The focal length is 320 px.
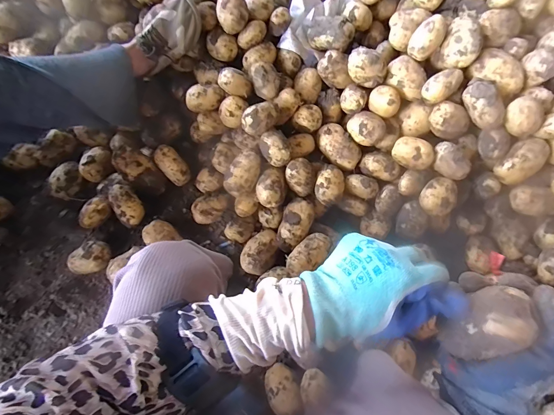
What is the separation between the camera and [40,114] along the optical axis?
2.116ft

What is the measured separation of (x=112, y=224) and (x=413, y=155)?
0.766 meters

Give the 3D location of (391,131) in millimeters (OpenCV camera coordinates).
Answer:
(278, -185, 771)

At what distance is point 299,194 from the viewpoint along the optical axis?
77.4cm

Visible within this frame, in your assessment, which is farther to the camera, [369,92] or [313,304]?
[369,92]

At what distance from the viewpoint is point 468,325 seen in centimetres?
27.9

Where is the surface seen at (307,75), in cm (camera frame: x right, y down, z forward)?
(7.5, -32.8, 78.9)

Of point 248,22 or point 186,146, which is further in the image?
point 186,146

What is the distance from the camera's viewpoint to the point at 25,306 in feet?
2.566

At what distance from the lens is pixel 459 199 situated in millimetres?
764

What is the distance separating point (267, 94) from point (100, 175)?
19.44 inches

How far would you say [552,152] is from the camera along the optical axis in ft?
2.234

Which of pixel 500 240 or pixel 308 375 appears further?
pixel 500 240

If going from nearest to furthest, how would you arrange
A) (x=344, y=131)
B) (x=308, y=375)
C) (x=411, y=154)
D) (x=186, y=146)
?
(x=308, y=375) → (x=411, y=154) → (x=344, y=131) → (x=186, y=146)

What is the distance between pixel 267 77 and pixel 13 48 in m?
0.893

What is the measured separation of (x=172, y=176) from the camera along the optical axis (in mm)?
815

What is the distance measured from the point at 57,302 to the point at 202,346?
2.305 feet

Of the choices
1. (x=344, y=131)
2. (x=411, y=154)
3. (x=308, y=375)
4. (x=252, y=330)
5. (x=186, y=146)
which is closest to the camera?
(x=252, y=330)

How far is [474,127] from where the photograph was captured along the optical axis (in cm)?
73.6

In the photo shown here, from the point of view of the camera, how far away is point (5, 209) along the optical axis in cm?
82.2

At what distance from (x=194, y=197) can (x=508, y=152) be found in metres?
0.754

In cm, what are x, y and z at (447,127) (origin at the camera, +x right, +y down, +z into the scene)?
(37.9, -17.7, 70.4)

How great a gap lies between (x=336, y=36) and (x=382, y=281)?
0.656m
